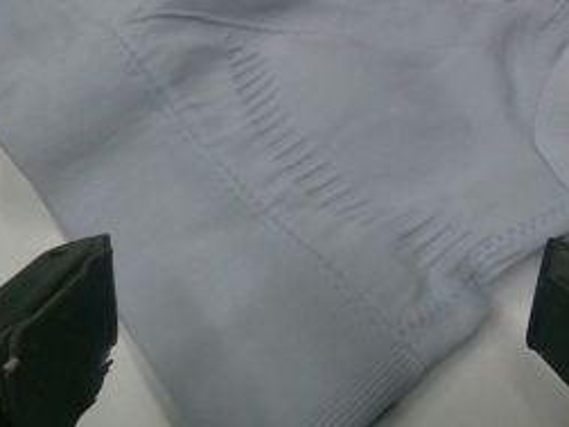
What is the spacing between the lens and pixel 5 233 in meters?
0.17

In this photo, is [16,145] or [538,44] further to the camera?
[538,44]

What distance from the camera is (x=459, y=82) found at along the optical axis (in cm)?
20.1

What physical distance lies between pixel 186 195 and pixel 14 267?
0.203 feet

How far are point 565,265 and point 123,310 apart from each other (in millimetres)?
116

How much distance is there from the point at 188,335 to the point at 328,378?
0.04 m

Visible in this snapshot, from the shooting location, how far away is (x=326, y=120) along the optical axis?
0.596 ft

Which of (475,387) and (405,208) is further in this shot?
(405,208)

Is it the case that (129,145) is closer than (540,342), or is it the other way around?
(540,342)

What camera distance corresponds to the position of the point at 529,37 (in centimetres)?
22.8

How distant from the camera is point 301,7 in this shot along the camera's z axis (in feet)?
0.71

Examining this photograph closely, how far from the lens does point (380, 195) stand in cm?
16.5

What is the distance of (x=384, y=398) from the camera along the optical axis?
124mm

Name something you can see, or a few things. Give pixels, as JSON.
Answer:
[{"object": "hem band", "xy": [326, 414]}]

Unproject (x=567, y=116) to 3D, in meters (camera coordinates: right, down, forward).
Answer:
(0.110, -0.038, 0.194)

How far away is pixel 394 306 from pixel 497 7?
0.17m

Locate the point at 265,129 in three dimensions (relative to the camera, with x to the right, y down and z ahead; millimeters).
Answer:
(-7, -30, 177)

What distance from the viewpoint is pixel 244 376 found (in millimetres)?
127
